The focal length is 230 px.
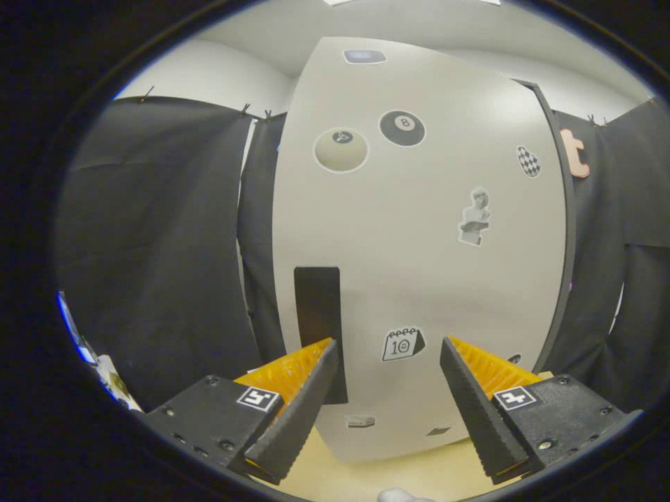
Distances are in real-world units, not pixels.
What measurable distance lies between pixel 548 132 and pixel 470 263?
25.7 cm

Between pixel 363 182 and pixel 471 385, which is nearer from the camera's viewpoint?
pixel 471 385

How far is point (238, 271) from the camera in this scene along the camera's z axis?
3.730 ft

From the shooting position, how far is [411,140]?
155mm

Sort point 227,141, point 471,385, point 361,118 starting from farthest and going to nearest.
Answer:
point 227,141 → point 361,118 → point 471,385

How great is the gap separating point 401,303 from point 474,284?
0.071 meters

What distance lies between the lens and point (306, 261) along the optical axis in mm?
160

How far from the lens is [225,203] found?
1082 millimetres

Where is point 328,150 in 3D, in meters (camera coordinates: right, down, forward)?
(-0.008, -0.084, 0.153)

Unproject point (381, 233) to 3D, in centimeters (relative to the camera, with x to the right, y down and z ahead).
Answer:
(3.3, -1.4, 16.1)

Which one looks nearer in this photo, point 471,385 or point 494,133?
point 471,385

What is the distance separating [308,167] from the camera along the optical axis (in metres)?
0.155

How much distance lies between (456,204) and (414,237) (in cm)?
4.9

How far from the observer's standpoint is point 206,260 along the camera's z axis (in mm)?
1012

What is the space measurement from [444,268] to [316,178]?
0.127m

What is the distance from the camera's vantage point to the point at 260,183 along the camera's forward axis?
1141 mm

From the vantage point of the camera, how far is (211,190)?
101.8 cm

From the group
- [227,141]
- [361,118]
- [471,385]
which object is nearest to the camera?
[471,385]

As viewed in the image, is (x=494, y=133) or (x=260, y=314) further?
(x=260, y=314)

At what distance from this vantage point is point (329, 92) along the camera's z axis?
0.147 metres

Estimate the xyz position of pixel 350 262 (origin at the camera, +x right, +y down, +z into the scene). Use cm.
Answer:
(1.0, 0.9, 16.2)

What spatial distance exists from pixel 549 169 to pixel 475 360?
263 millimetres

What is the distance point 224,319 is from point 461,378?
47.56 inches
